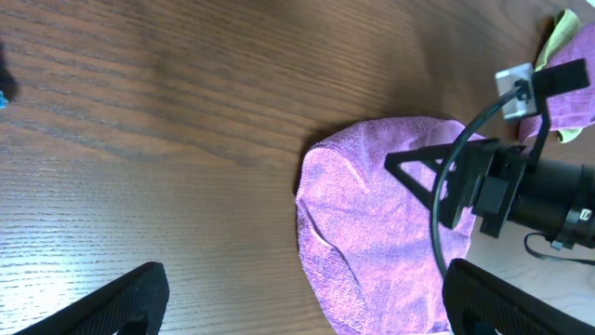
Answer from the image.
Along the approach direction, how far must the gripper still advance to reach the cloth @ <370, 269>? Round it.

Something like 18 centimetres.

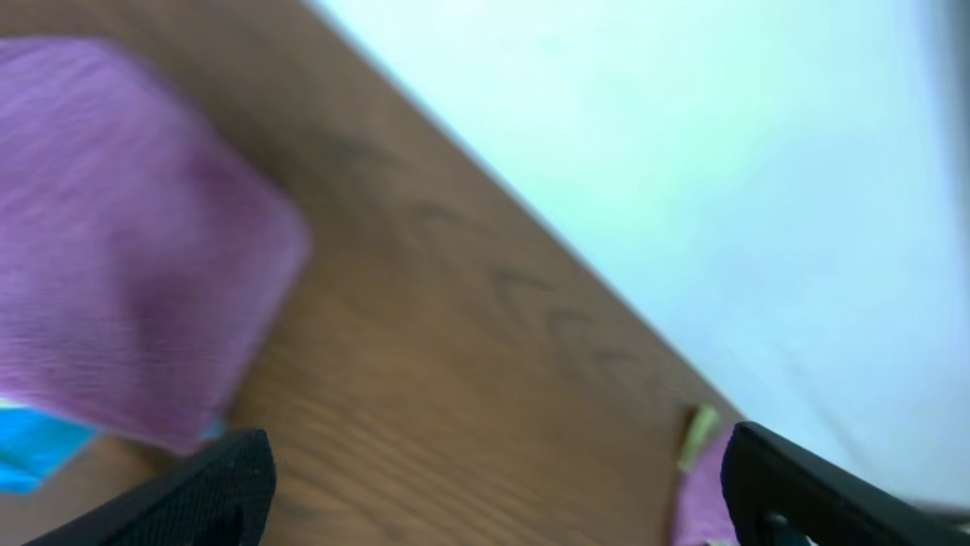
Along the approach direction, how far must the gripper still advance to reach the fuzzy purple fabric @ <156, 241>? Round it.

Something like 12 centimetres.

